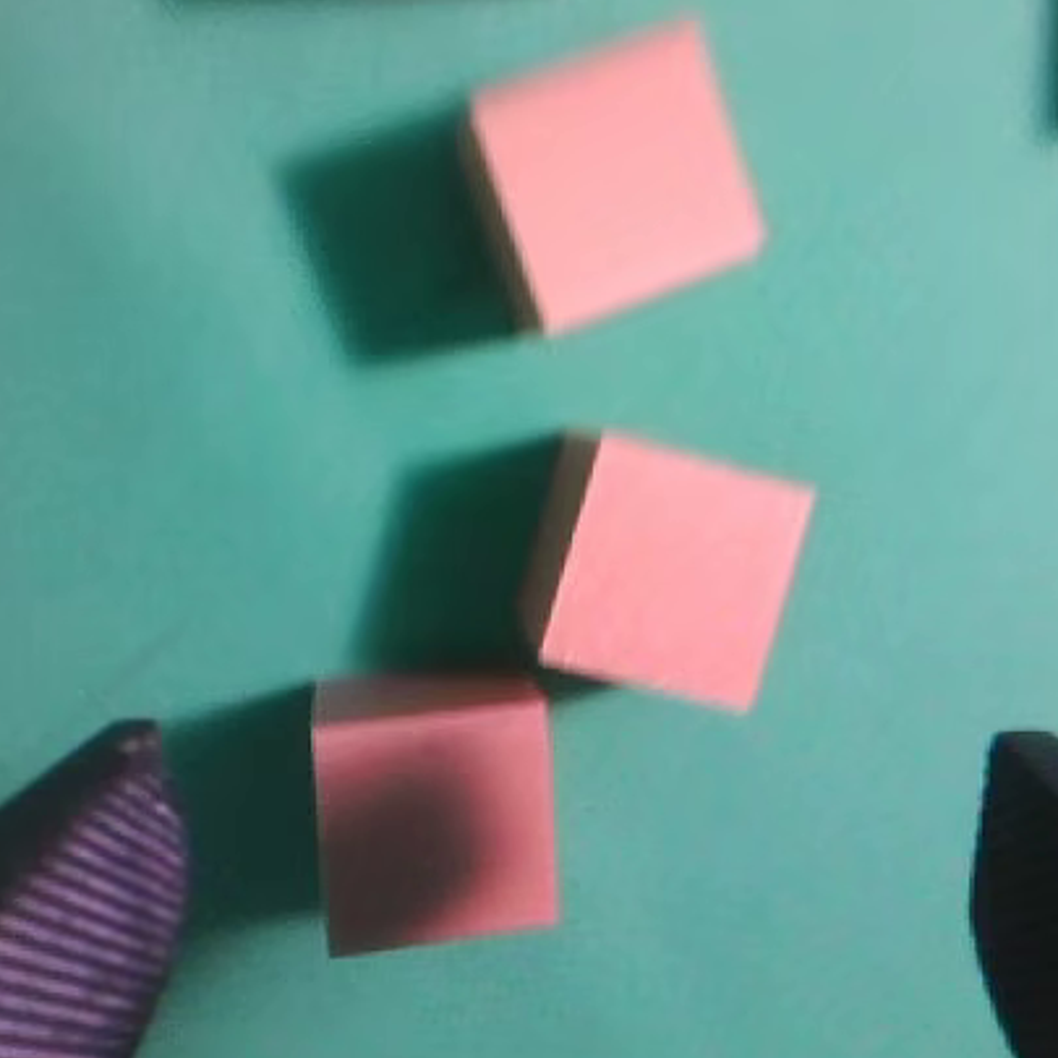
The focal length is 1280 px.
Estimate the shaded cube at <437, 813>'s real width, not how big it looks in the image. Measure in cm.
approx. 3.3 cm
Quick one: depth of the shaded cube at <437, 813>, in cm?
approx. 17.6 cm
